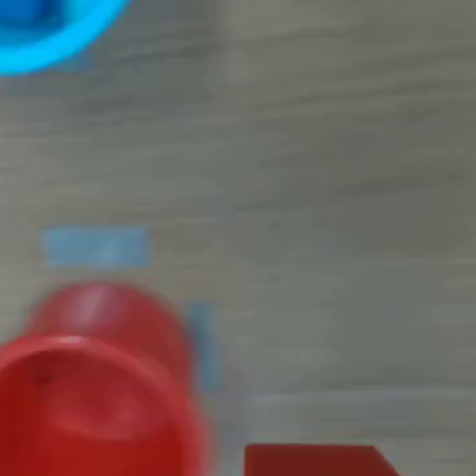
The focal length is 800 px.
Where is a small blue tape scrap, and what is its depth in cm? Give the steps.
Pixel: (71, 246)
Edge pixels: (42, 247), (147, 247)
Apparent size = 147 - 42 = 105 px
Real size: about 4.5 cm
Distance = focal length * real size / apparent size = 800 * 4.5 / 105 = 34.3 cm
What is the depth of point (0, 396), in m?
0.326
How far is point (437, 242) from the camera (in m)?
0.322
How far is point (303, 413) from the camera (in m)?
0.361
